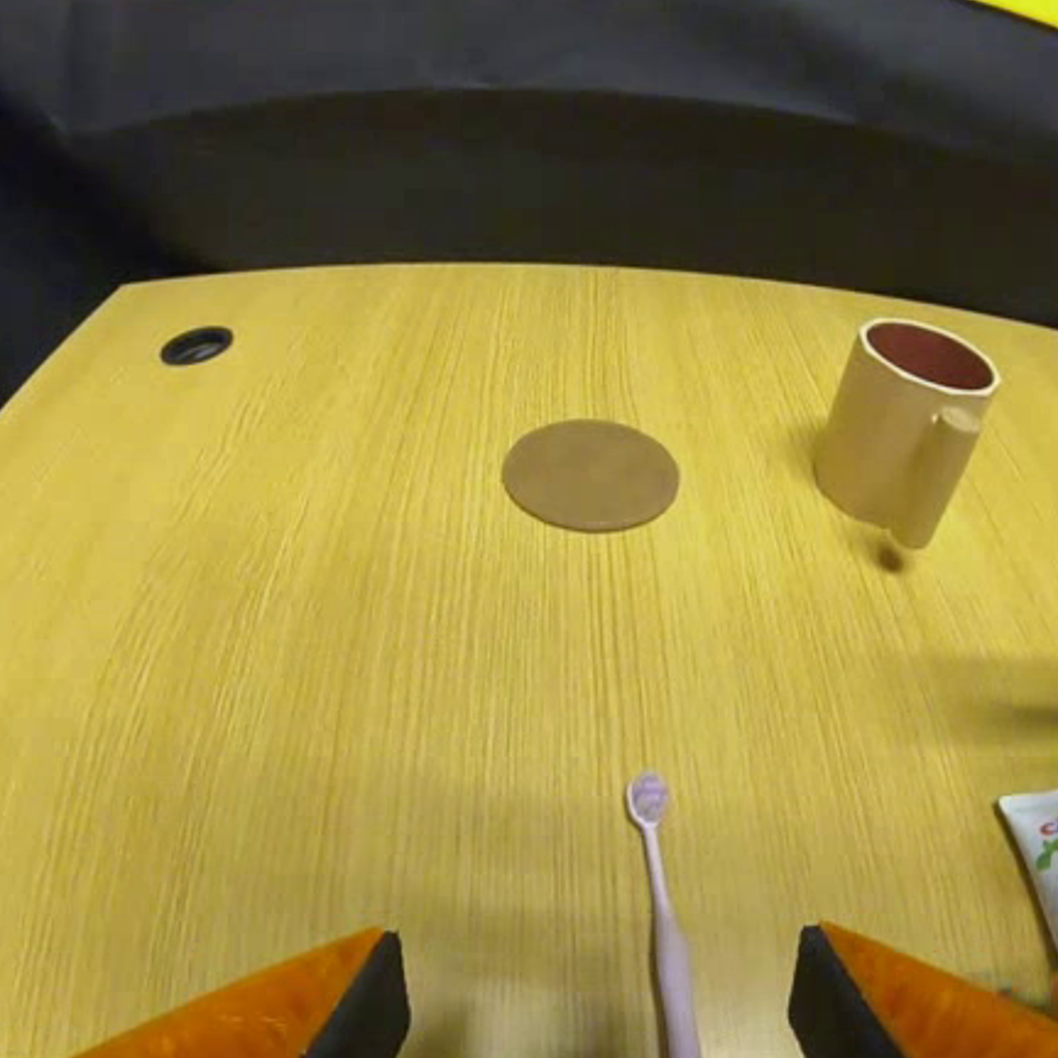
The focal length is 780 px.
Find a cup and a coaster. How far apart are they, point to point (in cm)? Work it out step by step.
Cup: pixel (919, 383), depth ≈ 33.8 cm
Coaster: pixel (591, 476), depth ≈ 40.9 cm
Difference in the image plane ≈ 16.4 cm
Depth difference = 40.9 − 33.8 = 7.1 cm
Total distance = √(difference in the image plane² + depth difference²) = √(16.4² + 7.1²) = 17.9 cm
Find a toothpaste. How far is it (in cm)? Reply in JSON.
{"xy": [1049, 819], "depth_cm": 29.2}
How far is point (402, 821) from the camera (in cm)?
27.6
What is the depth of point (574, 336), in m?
0.51
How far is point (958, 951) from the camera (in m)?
0.26
